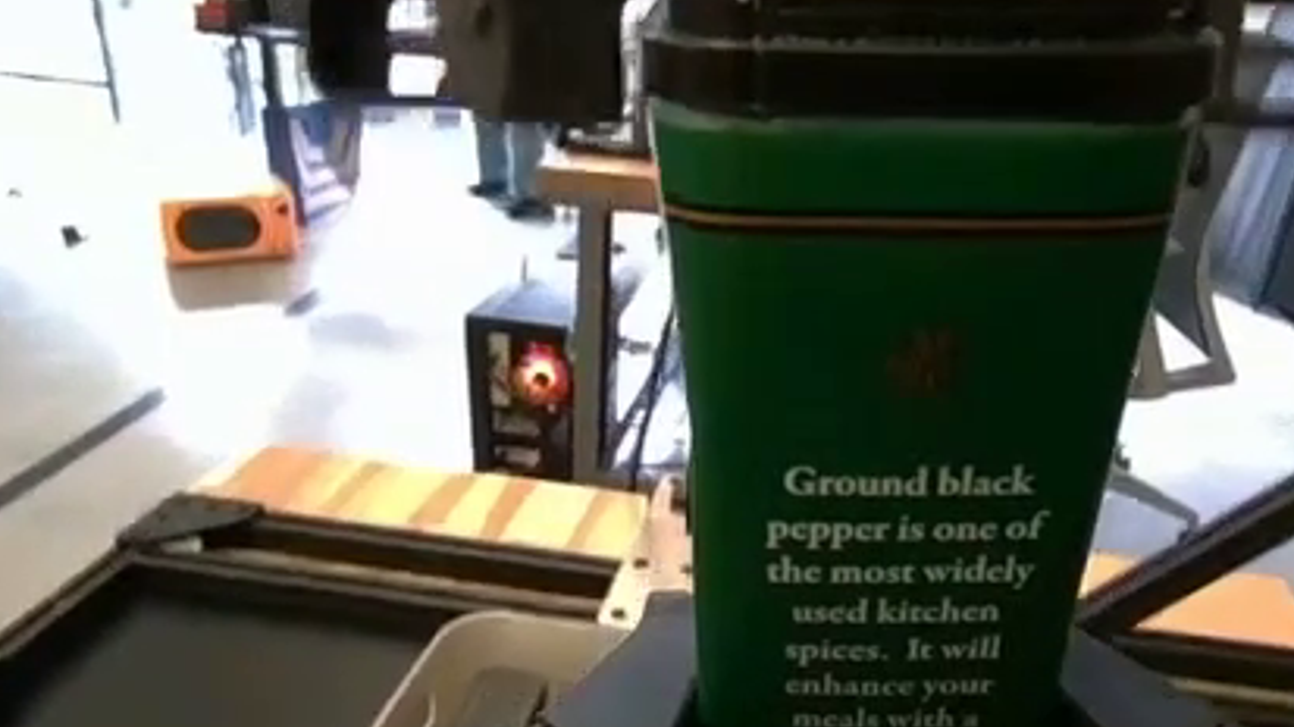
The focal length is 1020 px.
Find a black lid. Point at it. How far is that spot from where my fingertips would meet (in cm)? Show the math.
Where the fingertips would meet: at (839, 647), depth ≈ 11.0 cm
Black lid: at (866, 7), depth ≈ 5.3 cm
Ahead = object depth - fingertip depth = 5.3 - 11.0 = -5.7 cm
Right of the fingertips ≈ -0.4 cm
Down from the fingertips ≈ -4.3 cm
Distance = sqrt(ahead^2 + right^2 + down^2) = sqrt((-5.7)^2 + (-0.4)^2 + (-4.3)^2) = 7.2 cm
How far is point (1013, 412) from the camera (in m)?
0.064
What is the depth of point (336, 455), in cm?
75.7
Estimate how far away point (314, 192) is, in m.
3.982
